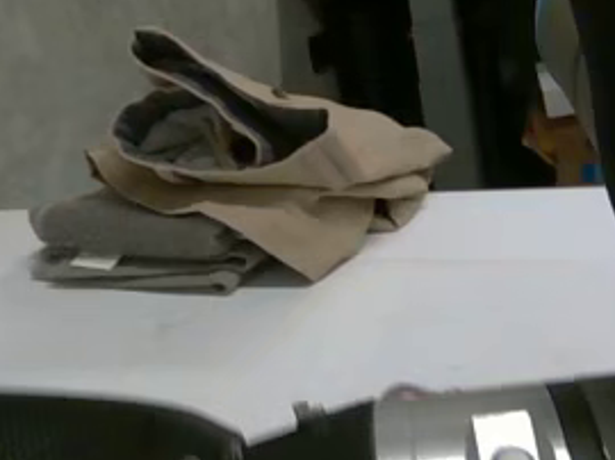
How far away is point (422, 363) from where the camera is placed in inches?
20.84

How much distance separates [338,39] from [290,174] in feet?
4.210

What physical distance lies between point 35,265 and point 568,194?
1.410ft

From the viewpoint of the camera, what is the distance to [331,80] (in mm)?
1931

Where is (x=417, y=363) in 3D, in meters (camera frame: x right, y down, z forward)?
(0.062, 0.075, 0.530)

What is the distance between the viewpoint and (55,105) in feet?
3.628

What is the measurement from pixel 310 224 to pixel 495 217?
0.144 meters

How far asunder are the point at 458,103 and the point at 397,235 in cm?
91.9

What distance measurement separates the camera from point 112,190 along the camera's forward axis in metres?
0.709

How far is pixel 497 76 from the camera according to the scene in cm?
167.4

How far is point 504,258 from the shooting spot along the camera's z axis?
2.045 feet

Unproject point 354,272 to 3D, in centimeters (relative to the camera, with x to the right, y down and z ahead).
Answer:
(3.1, 2.9, 64.2)

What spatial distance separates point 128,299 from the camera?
670 mm

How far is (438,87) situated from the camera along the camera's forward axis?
1563mm

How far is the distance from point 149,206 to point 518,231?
268 mm

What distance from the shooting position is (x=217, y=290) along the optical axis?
651 millimetres

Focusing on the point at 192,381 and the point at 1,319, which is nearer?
the point at 192,381

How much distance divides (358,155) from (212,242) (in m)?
0.120

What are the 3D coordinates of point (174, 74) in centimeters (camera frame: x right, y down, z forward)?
(-9.9, -11.5, 64.8)
